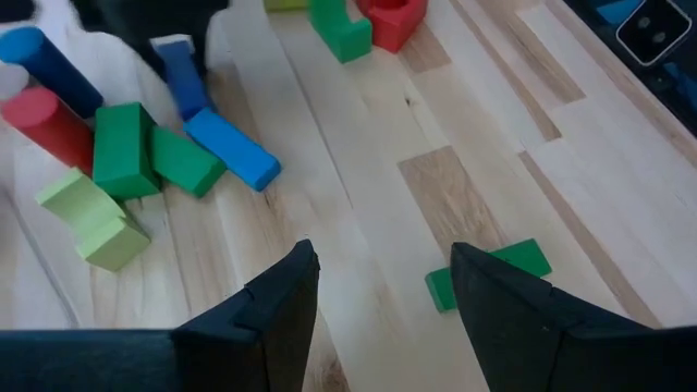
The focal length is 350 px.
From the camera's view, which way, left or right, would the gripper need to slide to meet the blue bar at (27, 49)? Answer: left
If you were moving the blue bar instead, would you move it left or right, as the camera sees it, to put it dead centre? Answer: right
